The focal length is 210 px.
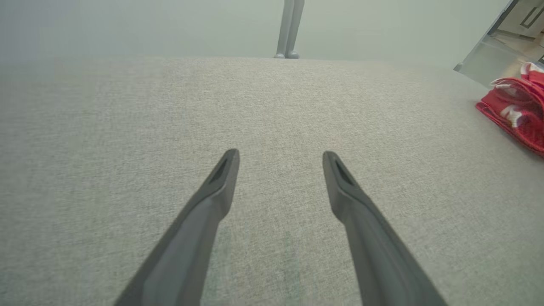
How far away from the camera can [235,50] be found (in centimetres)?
61.1

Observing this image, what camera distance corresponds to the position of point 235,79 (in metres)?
0.28

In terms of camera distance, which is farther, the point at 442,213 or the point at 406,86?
the point at 406,86

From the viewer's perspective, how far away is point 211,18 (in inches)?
20.84

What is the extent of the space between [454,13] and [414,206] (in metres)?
0.94

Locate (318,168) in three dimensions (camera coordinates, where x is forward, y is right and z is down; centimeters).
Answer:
(19.8, 4.4, 2.1)

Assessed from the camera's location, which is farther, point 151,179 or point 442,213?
point 442,213

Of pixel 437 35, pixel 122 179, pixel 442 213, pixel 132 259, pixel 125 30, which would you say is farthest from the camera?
pixel 437 35

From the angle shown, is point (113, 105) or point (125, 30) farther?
point (125, 30)

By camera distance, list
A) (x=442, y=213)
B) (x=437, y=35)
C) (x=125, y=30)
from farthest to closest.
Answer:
1. (x=437, y=35)
2. (x=125, y=30)
3. (x=442, y=213)

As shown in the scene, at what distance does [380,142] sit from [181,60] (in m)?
0.29

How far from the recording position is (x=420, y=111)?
1.010 ft

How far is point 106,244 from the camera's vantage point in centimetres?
13.1

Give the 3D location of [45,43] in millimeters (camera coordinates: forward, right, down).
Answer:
(445, -527, -241)

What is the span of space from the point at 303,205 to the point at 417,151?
16.8cm

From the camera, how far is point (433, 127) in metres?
0.28

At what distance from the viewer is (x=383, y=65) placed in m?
0.43

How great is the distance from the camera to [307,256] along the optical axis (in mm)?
149

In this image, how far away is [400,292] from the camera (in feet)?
0.17

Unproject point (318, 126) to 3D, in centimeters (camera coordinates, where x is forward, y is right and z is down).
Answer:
(23.9, 5.4, -2.3)

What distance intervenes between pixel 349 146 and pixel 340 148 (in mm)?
12

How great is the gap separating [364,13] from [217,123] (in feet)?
2.25

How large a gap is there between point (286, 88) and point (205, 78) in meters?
0.11
